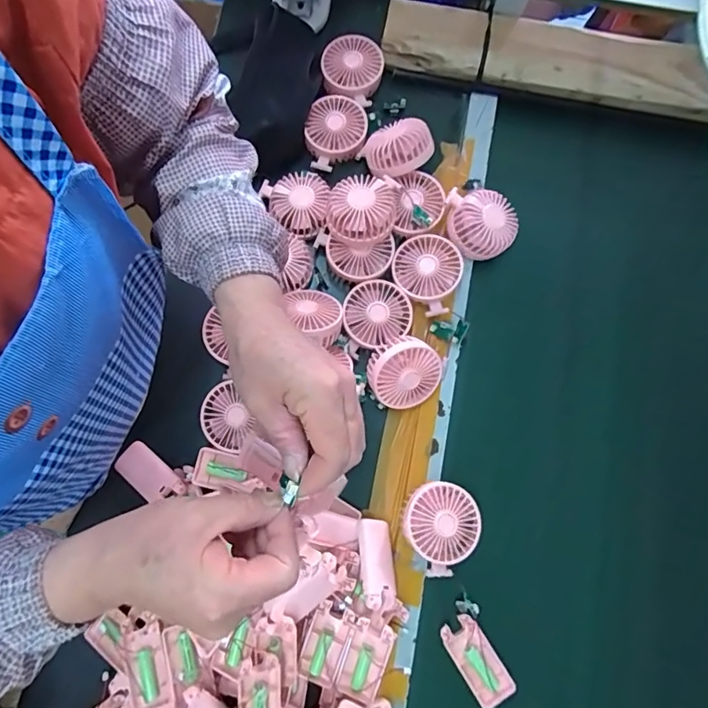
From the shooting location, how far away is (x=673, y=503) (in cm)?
68.2

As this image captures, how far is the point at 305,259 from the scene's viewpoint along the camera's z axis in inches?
24.95

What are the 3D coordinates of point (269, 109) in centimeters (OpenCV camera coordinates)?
(-11.6, -33.2, 63.1)

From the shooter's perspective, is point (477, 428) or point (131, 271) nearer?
point (131, 271)

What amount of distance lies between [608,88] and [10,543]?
0.882 metres

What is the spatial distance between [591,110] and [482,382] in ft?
1.429

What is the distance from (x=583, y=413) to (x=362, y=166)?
1.542 ft

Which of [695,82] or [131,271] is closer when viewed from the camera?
[131,271]

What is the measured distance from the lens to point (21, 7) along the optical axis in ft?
0.577

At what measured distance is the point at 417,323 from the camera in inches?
26.21

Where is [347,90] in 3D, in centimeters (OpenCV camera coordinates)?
(-1.3, -38.1, 68.3)

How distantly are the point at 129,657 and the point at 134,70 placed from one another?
58.6 centimetres

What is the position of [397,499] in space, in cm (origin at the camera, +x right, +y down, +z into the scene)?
(5.0, 18.2, 62.5)

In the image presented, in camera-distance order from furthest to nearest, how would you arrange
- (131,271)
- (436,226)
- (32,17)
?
(436,226) > (131,271) > (32,17)

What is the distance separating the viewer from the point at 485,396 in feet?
2.563

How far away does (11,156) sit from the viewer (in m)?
0.191

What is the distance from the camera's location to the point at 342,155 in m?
0.689

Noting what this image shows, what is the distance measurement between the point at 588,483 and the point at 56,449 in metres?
0.685

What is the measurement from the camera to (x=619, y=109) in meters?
0.746

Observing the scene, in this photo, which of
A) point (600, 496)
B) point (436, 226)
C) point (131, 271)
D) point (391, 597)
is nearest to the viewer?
point (131, 271)

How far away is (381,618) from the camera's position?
589mm

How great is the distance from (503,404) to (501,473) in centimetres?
10.6
